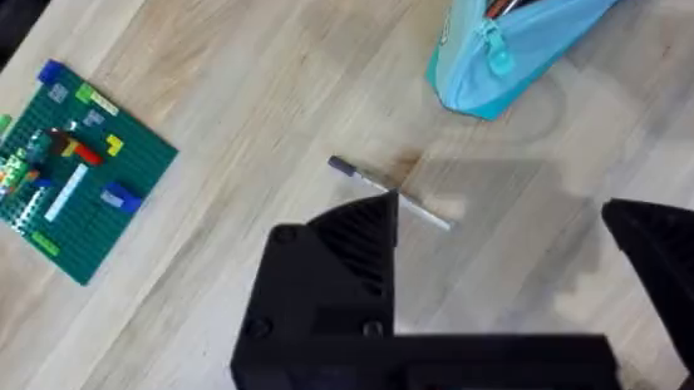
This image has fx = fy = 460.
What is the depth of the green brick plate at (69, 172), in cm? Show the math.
Actual size ~ 15.9 cm
Edges: (22, 237), (114, 104)
Size in pixels = sqrt((114 - 22)**2 + (237 - 104)**2) = 162 px
Depth = focal length * actual size / size in pixels = 460 * 15.9 / 162 = 45.1 cm
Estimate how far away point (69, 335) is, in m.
0.440
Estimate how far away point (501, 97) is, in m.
0.385
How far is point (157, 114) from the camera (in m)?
0.449
